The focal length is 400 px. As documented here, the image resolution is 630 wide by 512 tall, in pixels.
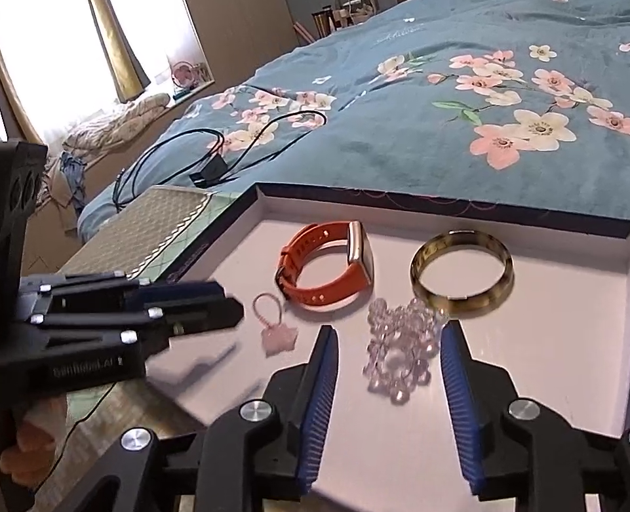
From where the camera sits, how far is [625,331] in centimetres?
15.8

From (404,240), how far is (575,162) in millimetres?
268

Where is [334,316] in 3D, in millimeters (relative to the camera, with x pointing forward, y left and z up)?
(244, -11, -37)

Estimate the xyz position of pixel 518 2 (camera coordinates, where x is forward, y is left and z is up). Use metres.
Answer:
(0.980, -0.617, 0.819)

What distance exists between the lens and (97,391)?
26.6 cm

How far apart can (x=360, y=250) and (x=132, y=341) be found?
144 millimetres

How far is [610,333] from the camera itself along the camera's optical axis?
0.165m

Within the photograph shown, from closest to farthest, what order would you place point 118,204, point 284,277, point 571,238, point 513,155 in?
1. point 571,238
2. point 284,277
3. point 513,155
4. point 118,204

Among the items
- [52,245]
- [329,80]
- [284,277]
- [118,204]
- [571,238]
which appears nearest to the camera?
[571,238]

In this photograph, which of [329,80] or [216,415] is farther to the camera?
[329,80]

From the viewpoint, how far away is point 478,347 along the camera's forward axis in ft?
0.632

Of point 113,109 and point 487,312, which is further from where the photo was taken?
point 113,109

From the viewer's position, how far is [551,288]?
0.200 metres

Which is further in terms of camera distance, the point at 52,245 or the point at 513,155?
the point at 52,245

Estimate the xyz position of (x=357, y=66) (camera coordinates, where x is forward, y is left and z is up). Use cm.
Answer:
(95.4, -9.6, 48.7)

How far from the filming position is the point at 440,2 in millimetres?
1310

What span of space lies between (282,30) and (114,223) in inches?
104.52

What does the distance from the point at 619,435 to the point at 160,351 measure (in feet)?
0.693

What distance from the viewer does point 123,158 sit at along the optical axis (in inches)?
79.39

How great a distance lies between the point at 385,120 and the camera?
533 mm

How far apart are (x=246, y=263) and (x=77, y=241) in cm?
200.3

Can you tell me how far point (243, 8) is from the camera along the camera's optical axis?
2323 millimetres

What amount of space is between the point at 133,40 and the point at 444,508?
2.781m
